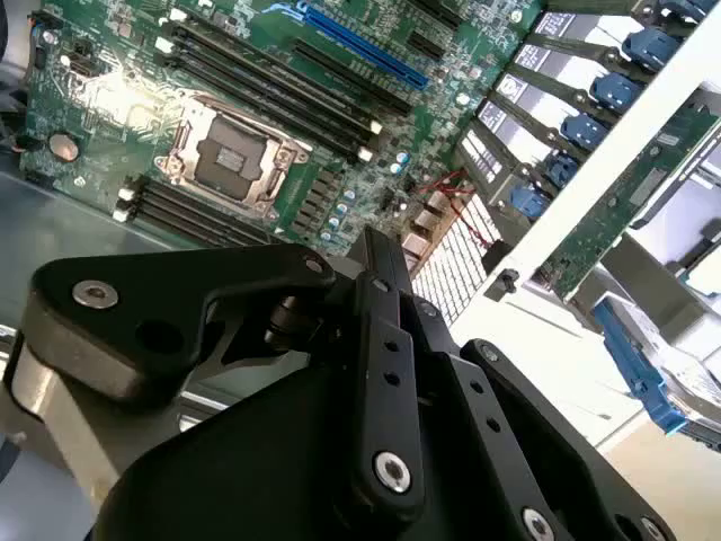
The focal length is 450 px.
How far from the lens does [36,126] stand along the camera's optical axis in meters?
0.325

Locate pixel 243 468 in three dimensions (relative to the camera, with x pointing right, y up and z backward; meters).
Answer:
(-0.016, -0.028, -0.062)

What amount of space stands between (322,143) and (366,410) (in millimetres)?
283

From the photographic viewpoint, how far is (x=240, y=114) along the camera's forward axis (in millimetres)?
317

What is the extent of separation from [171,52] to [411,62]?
0.158 meters

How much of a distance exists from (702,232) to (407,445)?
43.2 centimetres

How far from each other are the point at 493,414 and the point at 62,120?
0.367 metres

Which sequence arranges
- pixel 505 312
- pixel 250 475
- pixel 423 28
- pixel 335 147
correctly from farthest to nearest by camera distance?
pixel 505 312, pixel 335 147, pixel 423 28, pixel 250 475

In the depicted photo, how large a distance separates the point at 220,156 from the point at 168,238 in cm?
8.9

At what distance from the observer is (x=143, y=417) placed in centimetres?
6.6

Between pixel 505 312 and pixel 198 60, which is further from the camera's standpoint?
pixel 505 312

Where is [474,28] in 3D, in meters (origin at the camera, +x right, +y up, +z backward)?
(0.076, 0.158, -0.291)

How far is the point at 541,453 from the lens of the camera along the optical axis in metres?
0.092

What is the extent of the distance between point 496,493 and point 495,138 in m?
0.238

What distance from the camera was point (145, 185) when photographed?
1.132 ft

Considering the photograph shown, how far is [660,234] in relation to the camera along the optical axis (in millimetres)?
385

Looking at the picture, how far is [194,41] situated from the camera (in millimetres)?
291

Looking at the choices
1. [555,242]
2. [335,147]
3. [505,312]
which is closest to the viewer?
[555,242]

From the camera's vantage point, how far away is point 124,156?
33.5cm

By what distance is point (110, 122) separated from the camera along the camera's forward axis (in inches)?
12.71

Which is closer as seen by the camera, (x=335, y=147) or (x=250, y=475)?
(x=250, y=475)

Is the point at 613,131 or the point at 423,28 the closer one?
the point at 613,131

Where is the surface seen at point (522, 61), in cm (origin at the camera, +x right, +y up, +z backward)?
(10.8, 13.8, -29.3)
